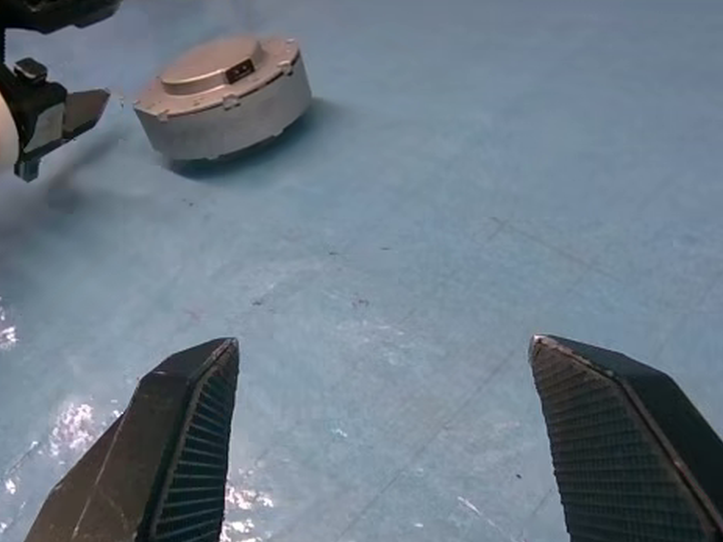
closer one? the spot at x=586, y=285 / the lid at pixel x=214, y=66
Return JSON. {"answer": "spot at x=586, y=285"}
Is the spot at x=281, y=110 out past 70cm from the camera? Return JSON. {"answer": false}
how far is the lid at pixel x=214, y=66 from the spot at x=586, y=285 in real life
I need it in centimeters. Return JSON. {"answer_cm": 21.1}
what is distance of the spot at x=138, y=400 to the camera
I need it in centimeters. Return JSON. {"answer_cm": 7.6}
